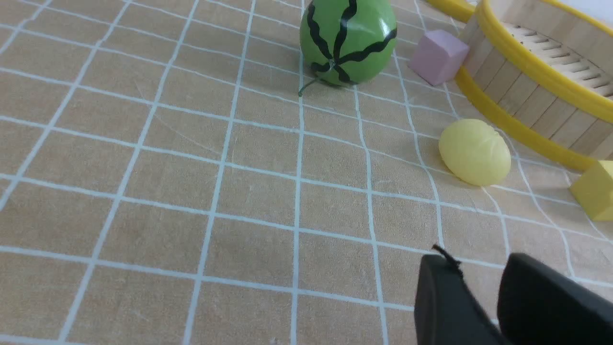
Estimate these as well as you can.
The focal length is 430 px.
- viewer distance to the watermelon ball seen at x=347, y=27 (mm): 301
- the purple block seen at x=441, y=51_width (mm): 46
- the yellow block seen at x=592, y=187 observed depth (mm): 345
